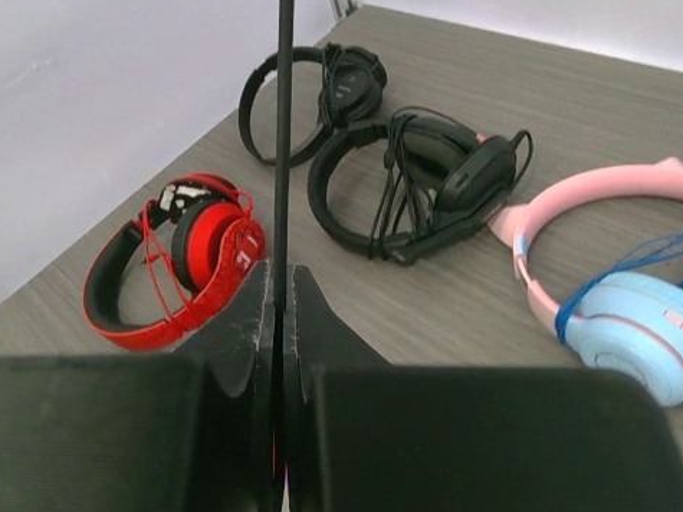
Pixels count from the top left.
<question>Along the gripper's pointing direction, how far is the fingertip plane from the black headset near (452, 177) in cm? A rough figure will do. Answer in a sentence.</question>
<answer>In the pointing direction, the distance still to close between the jaws and the black headset near (452, 177) is 24 centimeters.</answer>
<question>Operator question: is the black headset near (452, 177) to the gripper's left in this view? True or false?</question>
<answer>false</answer>
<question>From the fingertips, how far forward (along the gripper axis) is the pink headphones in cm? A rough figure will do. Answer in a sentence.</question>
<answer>For the fingertips to be even with the pink headphones, the arm must advance 8 centimeters.</answer>
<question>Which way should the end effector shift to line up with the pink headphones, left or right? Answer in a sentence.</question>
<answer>In this image, the pink headphones sit on the gripper's right.</answer>
